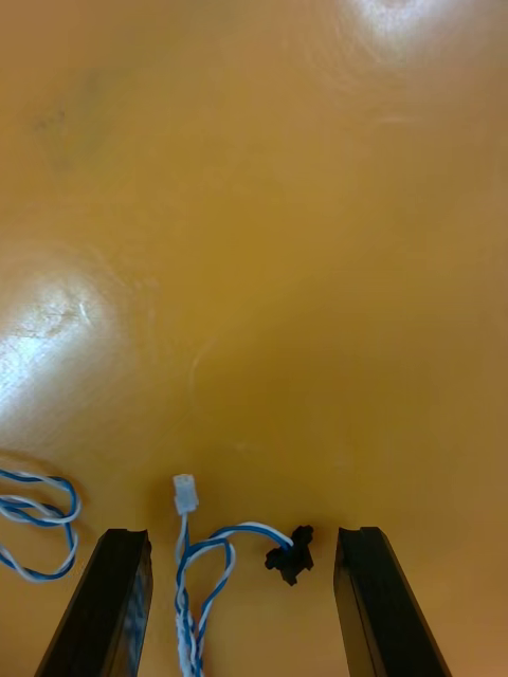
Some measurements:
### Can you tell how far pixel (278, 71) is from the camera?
approx. 3.2 in

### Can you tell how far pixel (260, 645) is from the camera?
approx. 4.8 in

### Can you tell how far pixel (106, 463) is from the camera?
approx. 4.1 in

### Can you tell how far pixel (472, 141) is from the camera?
approx. 3.3 in

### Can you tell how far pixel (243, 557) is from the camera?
approx. 4.5 in

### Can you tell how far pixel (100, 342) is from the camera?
approx. 3.8 in

